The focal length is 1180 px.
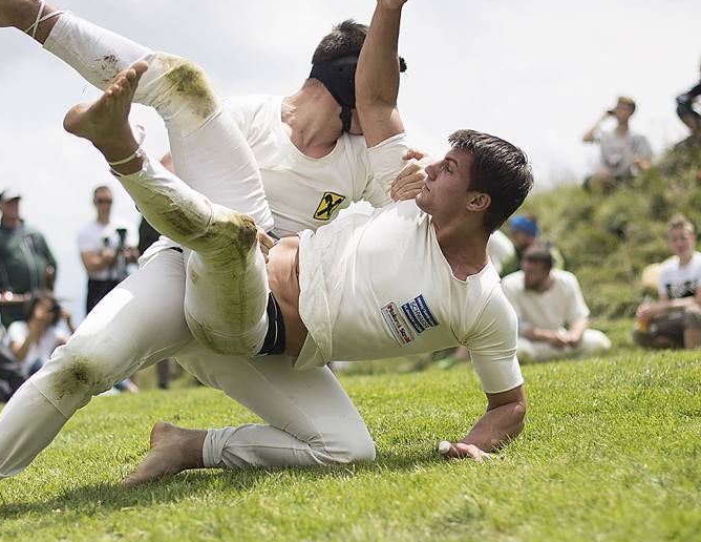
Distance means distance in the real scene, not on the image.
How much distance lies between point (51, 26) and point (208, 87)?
662mm

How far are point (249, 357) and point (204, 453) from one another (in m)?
0.56

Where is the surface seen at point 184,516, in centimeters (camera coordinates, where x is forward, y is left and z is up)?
(407, 57, -84)

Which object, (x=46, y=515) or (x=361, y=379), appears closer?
(x=46, y=515)

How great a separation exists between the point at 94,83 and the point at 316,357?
1.43 metres

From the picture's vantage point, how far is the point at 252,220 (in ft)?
14.2

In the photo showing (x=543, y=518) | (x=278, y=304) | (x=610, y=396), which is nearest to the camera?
(x=543, y=518)

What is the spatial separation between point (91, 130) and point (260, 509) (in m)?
1.41

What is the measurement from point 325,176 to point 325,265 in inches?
24.1

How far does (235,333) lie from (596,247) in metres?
12.1

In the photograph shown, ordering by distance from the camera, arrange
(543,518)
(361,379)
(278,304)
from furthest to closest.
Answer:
(361,379) > (278,304) > (543,518)

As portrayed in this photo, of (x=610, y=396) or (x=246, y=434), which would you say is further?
(x=610, y=396)

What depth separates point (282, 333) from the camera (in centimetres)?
475

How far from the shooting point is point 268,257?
190 inches

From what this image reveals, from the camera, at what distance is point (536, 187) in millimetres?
18705

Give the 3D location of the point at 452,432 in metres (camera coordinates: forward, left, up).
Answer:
(5.79, -0.49, -0.77)

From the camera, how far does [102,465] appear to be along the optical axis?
5.73 metres

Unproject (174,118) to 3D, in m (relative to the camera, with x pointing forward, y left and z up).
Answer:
(4.56, 0.69, 0.60)

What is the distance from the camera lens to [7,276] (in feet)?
43.0

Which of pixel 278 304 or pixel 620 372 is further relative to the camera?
pixel 620 372

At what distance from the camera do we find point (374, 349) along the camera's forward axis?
15.6ft

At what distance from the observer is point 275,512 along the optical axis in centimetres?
404

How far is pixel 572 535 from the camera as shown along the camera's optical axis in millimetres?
3541
